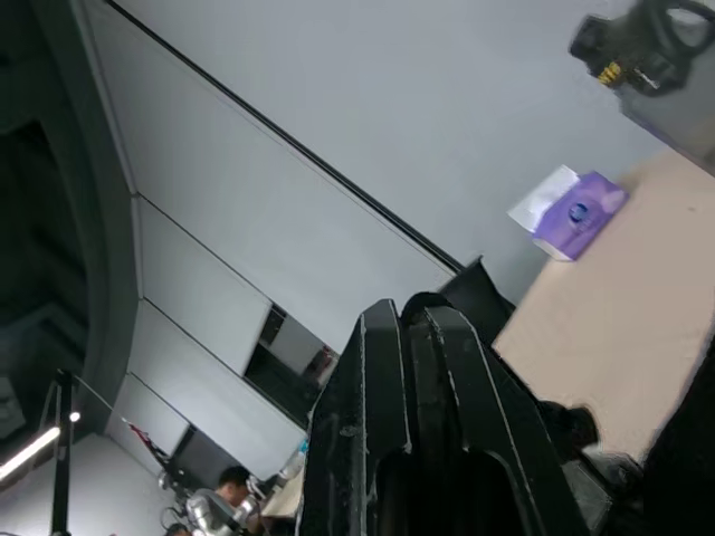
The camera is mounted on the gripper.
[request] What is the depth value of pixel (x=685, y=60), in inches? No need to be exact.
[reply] Looks like 13in.
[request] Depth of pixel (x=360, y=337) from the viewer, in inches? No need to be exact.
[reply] The depth is 3in.
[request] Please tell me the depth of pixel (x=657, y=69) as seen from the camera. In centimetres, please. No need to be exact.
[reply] 35cm, roughly.
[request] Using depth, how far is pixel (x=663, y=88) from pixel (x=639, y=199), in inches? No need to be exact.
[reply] Close to 9in.
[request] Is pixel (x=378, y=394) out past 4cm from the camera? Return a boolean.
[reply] true
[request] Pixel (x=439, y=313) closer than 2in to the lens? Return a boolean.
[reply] false
